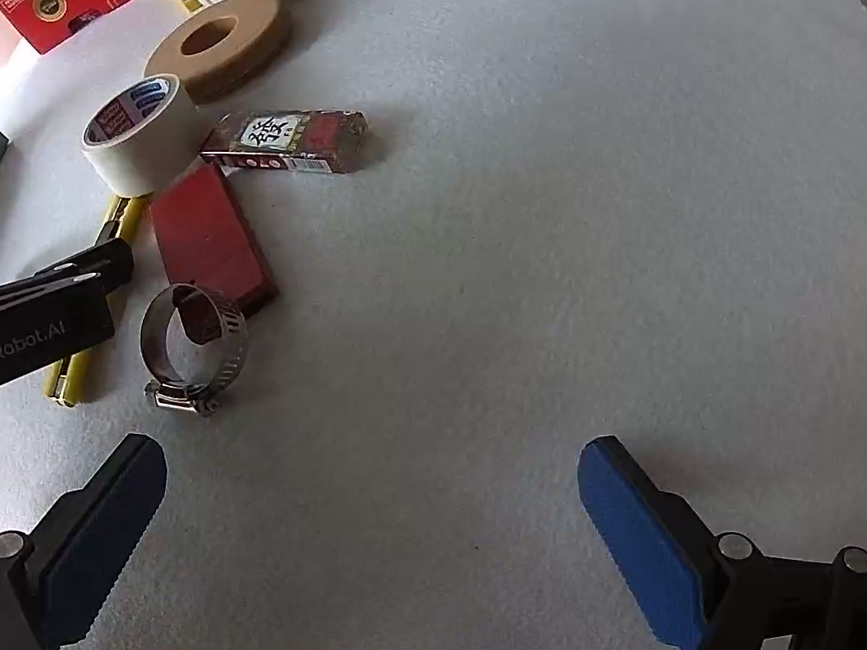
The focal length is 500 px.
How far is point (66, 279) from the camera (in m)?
0.130
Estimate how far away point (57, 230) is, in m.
0.217
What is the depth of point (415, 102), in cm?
18.1
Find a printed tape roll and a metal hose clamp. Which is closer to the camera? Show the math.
Printed tape roll: at (146, 136), depth ≈ 17.3 cm
Metal hose clamp: at (169, 390), depth ≈ 14.3 cm
Depths: 14.3 < 17.3
Answer: metal hose clamp
